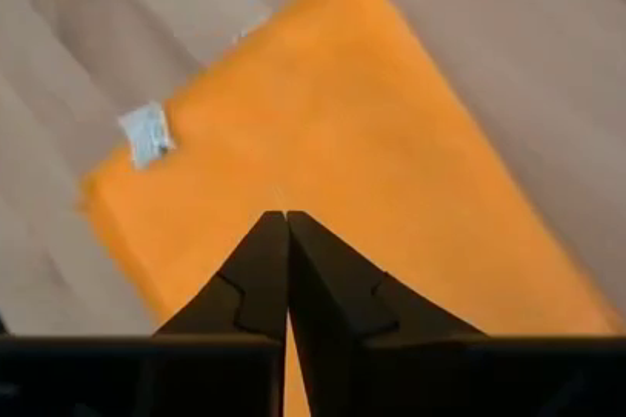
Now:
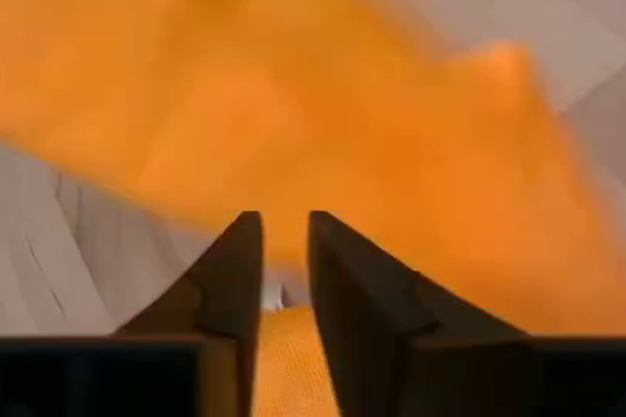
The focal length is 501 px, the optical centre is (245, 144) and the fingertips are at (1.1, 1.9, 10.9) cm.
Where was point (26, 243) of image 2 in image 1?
[19, 61]
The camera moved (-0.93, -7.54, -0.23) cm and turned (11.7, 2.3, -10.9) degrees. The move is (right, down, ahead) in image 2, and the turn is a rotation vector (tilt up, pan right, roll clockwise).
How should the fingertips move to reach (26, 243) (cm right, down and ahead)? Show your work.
Match in image 1: (19, 61)
Lens distortion: small
Corrected for the turn = (19, 61) rotated by (-11.7, -2.3, 10.9) degrees = (10, 120)
Disparity in y = 120 - 243 = -123 px
Pixels from centre = 120 - 144 = -24 px
Depth = (focal length · move down - pixels from centre · move ahead) / disparity = (501 · (-7.54) - (-24) · (-0.23)) / (-123) = (-3777.54 - 5.52) / (-123) = -3783.06 / (-123) = 30.8 cm
Right of the camera = (x - centre x) · depth / focal length = (26 - 245) · 30.8 / 501 = -13.5 cm
Down from the camera = (y - centre y) · depth / focal length = (243 - 144) · 30.8 / 501 = 6.1 cm
Offset = (right, down, depth) - fingertips = (-13.5, 6.1, 30.8) - (1.1, 1.9, 10.9) = (-14.6, 4.2, 19.9) cm
Would closing now pinch that exact spot? no
